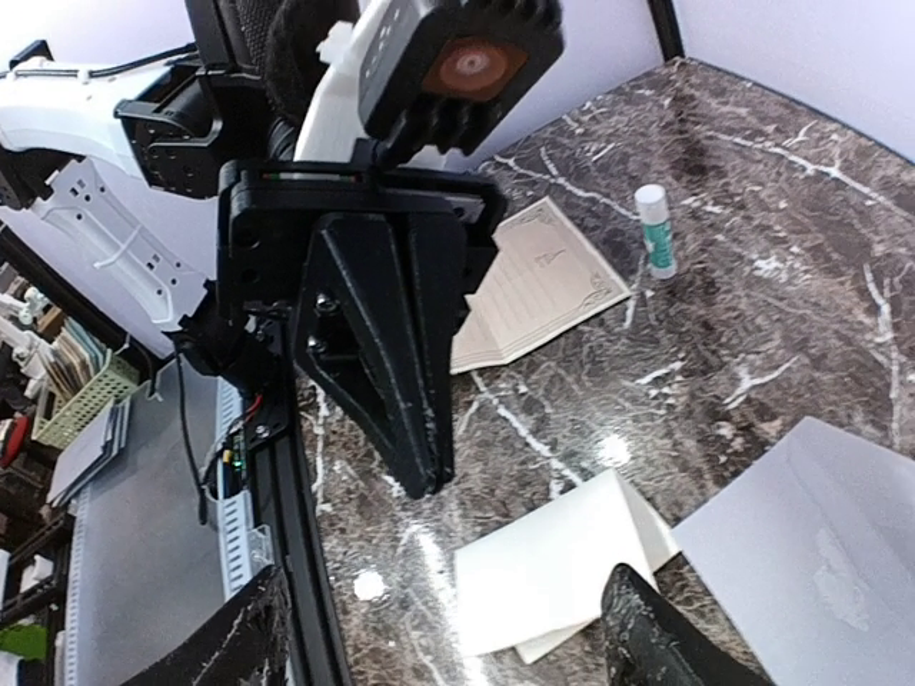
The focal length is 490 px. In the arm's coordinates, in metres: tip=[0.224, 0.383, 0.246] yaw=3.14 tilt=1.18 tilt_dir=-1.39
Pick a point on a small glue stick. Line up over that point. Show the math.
Small glue stick: pixel (649, 196)
Where the gripper would land: (599, 645)
Offset right in the picture ≈ 0.109 m
Offset up in the picture ≈ 0.288 m
Picture right, in the arm's axes = (cos(yaw), sin(yaw)) = (cos(3.14), sin(3.14)) = (-1.000, 0.002)
Picture up, in the arm's axes = (-sin(yaw), cos(yaw)) = (-0.002, -1.000)
Move = offset right × picture right + offset up × picture up = 0.109 × (-1.000, 0.002) + 0.288 × (-0.002, -1.000) = (-0.110, -0.288) m
Goal = tip + move = (0.224, 0.383) + (-0.110, -0.288) = (0.114, 0.095) m
Distance to move = √((-0.110)² + (-0.288)²) = 0.308 m
Lined up before moving (within 0.02 m)? 0.308 ≥ 0.02, so no
